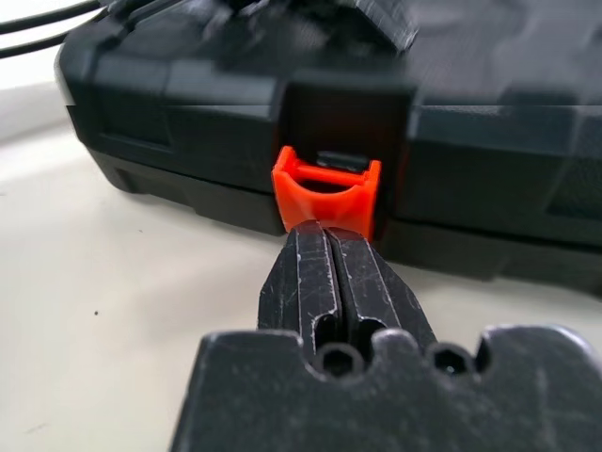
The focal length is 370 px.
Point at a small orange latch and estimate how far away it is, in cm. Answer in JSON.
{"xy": [348, 209], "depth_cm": 10.4}
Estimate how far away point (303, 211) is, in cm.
11.1
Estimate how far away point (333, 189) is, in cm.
10.9
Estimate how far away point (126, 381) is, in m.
0.10
